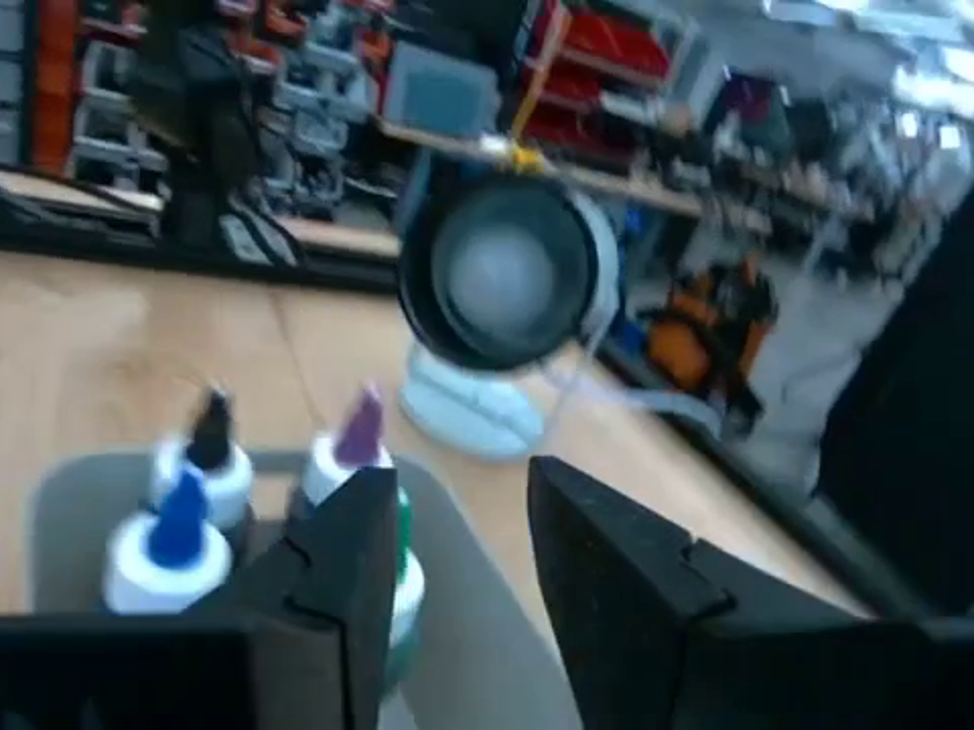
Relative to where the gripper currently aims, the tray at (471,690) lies 13 mm to the right and 124 mm down.
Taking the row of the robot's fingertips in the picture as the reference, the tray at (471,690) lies below it.
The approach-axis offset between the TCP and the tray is 73 mm.
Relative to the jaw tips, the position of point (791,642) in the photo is lower.
